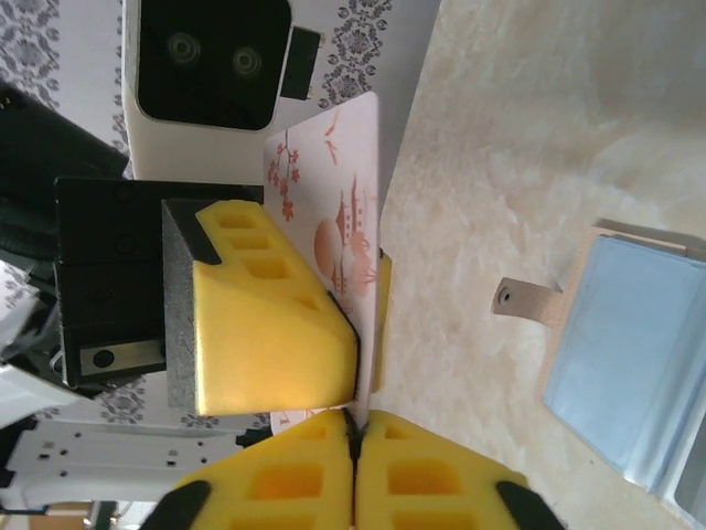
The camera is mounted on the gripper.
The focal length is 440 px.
how far away is the surface at (632, 370) from the camera in this shot
(in m) Round it.
0.19 m
How far are the surface at (452, 22) and the surface at (64, 480) from each other in m? Round it.
0.58 m
Which is more close to camera, the surface at (613, 158) or the surface at (64, 480)?
the surface at (613, 158)
Let me check the distance from the surface at (613, 158) to the surface at (242, 83). (in m) Round it.
0.20 m
Give the 3D distance separating the surface at (632, 370) and the surface at (569, 366). (in m) Round it.
0.04 m
Could you figure out which of the surface at (452, 22) and the surface at (242, 83) is farther away?
the surface at (452, 22)
Please report the distance between the lens and the surface at (661, 102). (in m) Round it.
0.20 m
